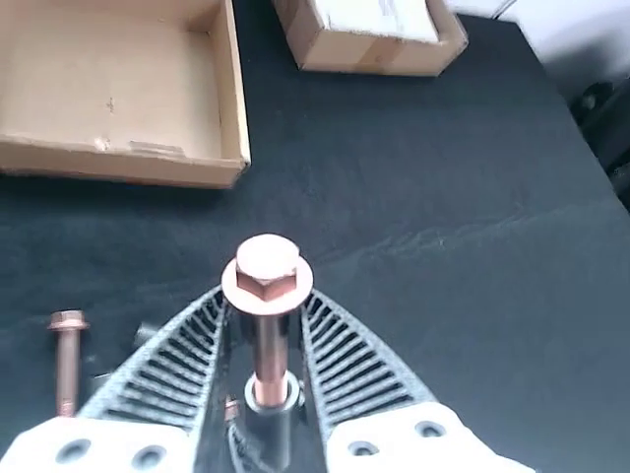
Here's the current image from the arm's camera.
Query: how far past pixel [342, 159] is pixel [566, 40], depth-wise
A. 205 millimetres
B. 563 millimetres
C. 934 millimetres
D. 340 millimetres
Result: D. 340 millimetres
